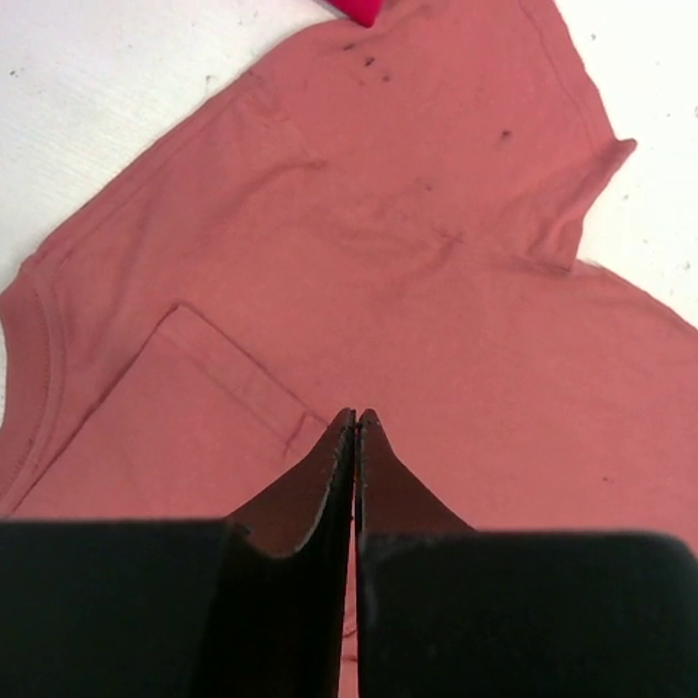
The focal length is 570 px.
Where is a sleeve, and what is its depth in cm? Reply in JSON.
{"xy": [455, 109], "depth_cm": 32.5}
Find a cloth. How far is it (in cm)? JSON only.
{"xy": [352, 233], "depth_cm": 31.5}
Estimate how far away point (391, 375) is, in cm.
33.6
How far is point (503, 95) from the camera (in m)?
0.334
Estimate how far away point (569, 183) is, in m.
0.356
